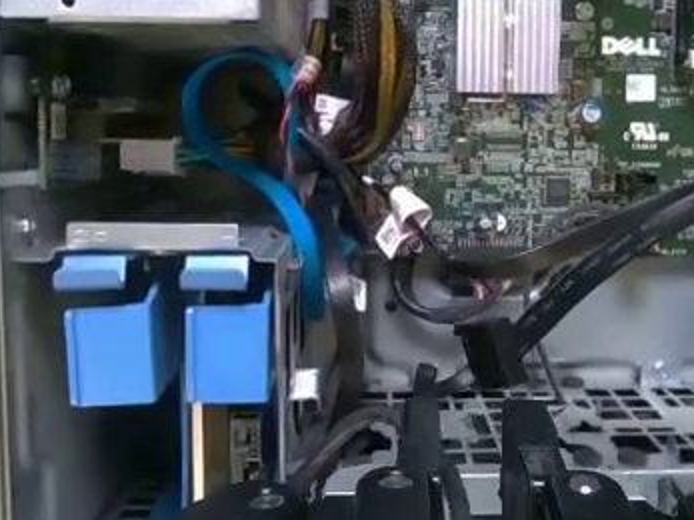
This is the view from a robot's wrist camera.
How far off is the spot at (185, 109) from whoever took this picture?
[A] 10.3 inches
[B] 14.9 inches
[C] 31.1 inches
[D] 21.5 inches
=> [A]
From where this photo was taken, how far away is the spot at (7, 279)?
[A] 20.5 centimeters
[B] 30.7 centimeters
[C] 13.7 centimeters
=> [A]
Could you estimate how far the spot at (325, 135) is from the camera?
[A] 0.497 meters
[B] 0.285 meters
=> [B]
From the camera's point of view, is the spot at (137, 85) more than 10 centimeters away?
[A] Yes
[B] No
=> [A]
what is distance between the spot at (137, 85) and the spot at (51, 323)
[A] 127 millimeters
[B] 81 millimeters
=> [B]
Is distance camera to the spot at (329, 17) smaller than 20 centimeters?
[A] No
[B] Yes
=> [A]
